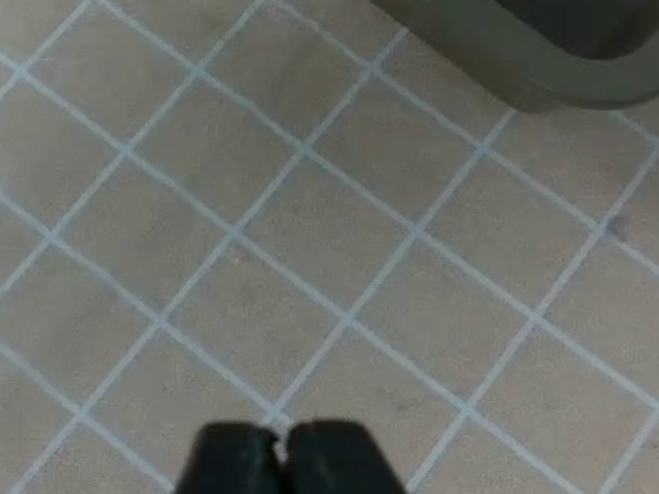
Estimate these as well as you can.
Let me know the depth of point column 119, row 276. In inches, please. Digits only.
19.3
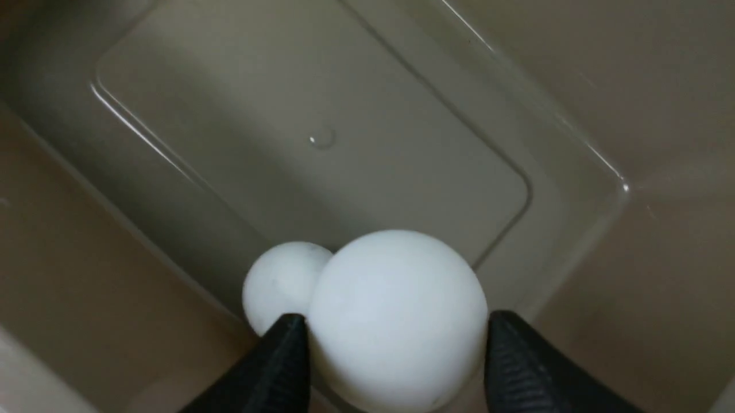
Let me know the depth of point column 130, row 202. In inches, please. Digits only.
8.1
